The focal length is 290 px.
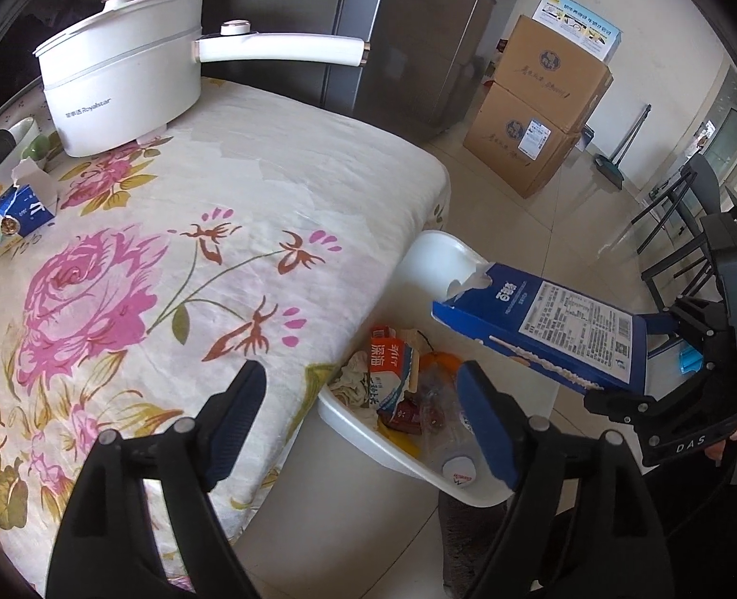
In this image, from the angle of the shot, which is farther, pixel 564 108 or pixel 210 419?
pixel 564 108

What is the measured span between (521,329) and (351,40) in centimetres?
34.6

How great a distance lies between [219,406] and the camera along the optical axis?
7.8cm

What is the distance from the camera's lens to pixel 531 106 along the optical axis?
2.255 ft

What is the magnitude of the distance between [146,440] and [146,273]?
149mm

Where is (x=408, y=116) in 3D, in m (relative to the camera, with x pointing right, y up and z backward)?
(0.100, 0.440, -0.606)

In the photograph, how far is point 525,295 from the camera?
0.203 m

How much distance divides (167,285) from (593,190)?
1.960 m

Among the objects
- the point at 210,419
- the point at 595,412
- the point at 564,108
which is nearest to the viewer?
the point at 210,419

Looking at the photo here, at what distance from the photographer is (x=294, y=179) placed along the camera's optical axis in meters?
0.235

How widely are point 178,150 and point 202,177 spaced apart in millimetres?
68

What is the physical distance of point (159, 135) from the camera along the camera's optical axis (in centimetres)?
23.8

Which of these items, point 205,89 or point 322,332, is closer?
point 322,332

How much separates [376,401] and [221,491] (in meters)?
0.324

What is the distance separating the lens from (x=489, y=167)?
94.0 centimetres

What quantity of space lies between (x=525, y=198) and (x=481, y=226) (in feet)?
1.135

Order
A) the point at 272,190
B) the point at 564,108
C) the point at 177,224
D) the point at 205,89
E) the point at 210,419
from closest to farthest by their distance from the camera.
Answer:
the point at 210,419 < the point at 177,224 < the point at 272,190 < the point at 205,89 < the point at 564,108

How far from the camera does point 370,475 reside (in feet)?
1.327

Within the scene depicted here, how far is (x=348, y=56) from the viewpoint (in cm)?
25.3

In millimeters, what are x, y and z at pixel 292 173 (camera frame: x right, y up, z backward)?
(-68, 113, -240)

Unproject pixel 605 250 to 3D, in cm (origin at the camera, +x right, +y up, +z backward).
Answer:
(103.4, 20.0, -95.1)

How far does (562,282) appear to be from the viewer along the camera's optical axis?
744mm

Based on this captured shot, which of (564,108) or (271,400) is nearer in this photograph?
(271,400)
